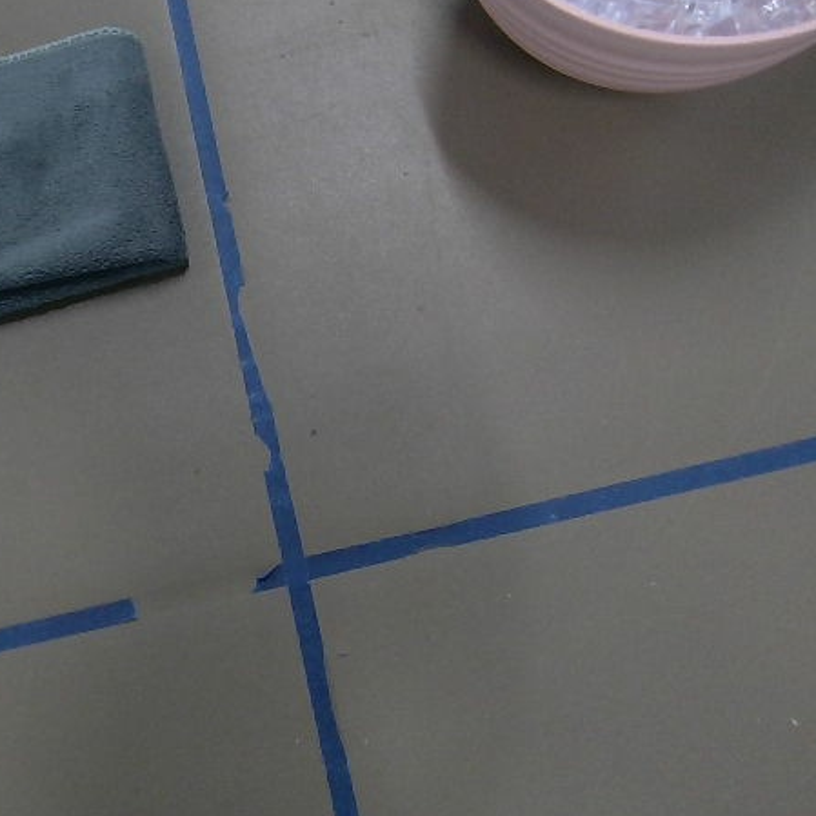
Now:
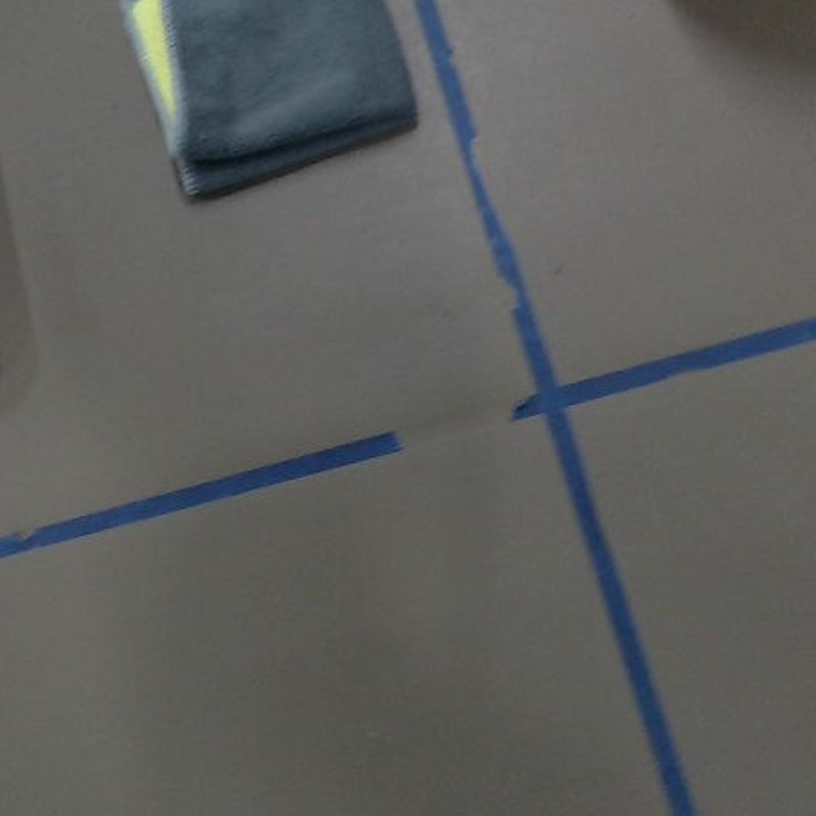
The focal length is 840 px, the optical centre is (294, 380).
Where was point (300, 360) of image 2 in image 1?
[41, 513]
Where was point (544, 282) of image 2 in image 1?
[299, 444]
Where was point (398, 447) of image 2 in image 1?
[132, 617]
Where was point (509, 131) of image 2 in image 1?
[277, 283]
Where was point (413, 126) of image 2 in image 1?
[182, 270]
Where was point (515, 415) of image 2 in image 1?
[257, 586]
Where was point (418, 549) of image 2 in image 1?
[145, 732]
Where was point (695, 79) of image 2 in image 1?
[463, 243]
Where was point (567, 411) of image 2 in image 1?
[311, 585]
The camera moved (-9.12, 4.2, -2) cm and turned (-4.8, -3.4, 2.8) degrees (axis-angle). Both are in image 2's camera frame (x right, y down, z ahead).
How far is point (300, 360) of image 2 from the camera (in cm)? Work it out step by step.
Match in image 1: (41, 513)
Lens distortion: small
With the camera's turn undone = (41, 513) rotated by (4.8, 3.4, -2.8) degrees = (102, 451)
Parallax in x = 102 - 300 = -198 px
Pixels from centre = 102 - 294 = -192 px
Depth = (focal length * move right - pixels from centre * move ahead) / parallax = (840 * (-9.12) - (-192) * (-2)) / (-198) = (-7660.8 - 384) / (-198) = -8044.8 / (-198) = 40.6 cm
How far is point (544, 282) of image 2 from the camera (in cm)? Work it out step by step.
Match in image 1: (299, 444)
Lens distortion: small
With the camera's turn undone = (299, 444) rotated by (4.8, 3.4, -2.8) degrees = (350, 372)
Parallax in x = 350 - 544 = -194 px
Pixels from centre = 350 - 294 = 56 px
Depth = (focal length * move right - pixels from centre * move ahead) / parallax = (840 * (-9.12) - 56 * (-2)) / (-194) = (-7660.8 - (-112)) / (-194) = -7548.8 / (-194) = 38.9 cm
